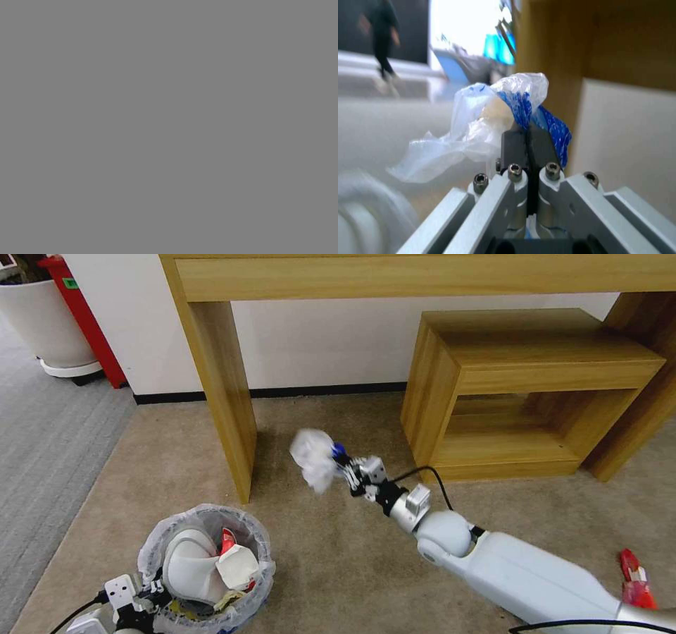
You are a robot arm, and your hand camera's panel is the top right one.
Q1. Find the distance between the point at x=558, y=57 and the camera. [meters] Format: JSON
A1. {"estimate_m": 0.453}

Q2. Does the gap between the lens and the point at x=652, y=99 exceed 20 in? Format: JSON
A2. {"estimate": true}

